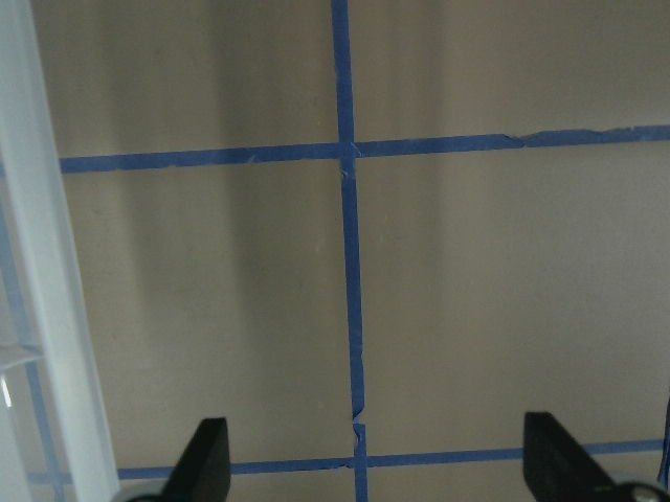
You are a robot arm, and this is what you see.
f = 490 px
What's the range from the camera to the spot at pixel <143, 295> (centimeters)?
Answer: 34.4 centimeters
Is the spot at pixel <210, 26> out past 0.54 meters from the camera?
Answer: no
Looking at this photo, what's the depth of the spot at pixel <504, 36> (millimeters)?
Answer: 301 millimeters
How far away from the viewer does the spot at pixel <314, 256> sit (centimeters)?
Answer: 33.8 centimeters
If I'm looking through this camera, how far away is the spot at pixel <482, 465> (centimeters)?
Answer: 38.5 centimeters
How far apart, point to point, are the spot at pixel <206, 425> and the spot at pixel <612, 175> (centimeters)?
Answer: 30.6 centimeters
